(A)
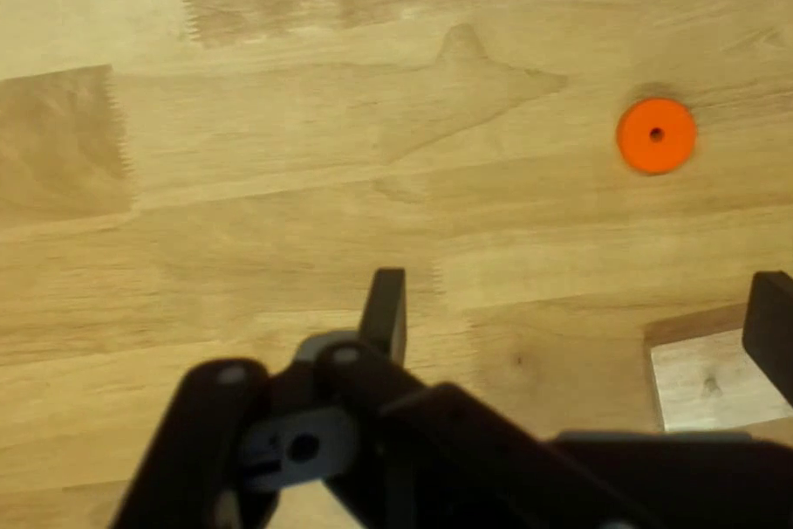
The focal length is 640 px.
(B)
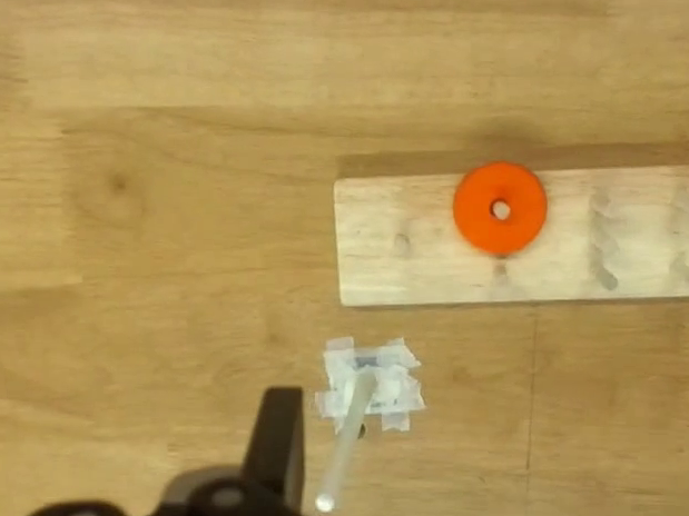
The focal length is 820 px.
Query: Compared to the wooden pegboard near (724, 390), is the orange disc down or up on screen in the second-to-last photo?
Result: up
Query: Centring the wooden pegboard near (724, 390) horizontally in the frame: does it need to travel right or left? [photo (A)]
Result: left
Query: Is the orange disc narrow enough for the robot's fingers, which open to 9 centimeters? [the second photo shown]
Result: yes
